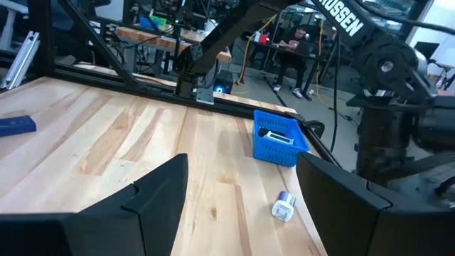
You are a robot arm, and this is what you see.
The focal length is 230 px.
finger-to-blue block seen at (15, 125) gap (cm) = 44.1
the blue basket seen at (272, 151) left-right relation to gripper = right
forward reach from fingertips to the blue basket seen at (272, 151) (cm) = 33.9
